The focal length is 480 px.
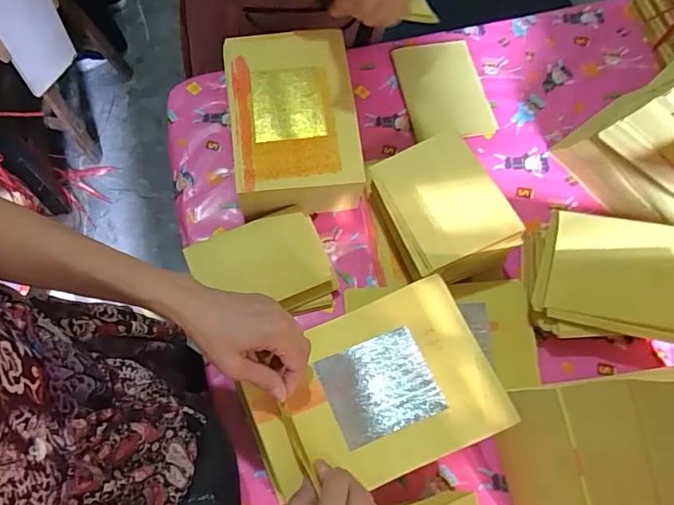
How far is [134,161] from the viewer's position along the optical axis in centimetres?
148.4

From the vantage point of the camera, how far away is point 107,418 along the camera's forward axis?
1.159ft

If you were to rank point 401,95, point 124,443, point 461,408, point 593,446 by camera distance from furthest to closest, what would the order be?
point 401,95
point 461,408
point 593,446
point 124,443

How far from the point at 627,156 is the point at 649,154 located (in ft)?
0.07

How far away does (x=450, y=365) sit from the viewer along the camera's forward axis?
0.50 metres

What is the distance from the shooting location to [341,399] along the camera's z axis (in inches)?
19.11

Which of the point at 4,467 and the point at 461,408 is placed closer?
the point at 4,467

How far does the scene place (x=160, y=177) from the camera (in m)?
1.48

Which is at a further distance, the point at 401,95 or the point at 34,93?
the point at 34,93

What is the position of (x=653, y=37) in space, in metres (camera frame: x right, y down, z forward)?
(0.463, -0.322, 0.819)

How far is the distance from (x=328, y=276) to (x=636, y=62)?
0.58 metres

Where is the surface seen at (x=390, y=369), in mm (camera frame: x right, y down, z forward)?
(50, 118, 498)

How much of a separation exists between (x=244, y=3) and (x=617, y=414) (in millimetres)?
680

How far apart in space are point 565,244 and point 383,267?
8.16 inches

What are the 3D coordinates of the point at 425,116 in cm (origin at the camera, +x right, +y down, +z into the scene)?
(12.5, -20.3, 75.0)

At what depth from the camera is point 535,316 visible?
2.049 ft

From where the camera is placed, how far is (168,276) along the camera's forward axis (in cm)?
39.9

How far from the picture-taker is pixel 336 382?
1.609 ft

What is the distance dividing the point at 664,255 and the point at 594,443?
0.26 meters

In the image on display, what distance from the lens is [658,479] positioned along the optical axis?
371mm

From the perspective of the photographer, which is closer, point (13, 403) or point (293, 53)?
point (13, 403)

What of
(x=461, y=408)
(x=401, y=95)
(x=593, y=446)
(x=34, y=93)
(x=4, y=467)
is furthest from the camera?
(x=34, y=93)

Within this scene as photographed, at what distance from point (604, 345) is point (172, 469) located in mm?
539
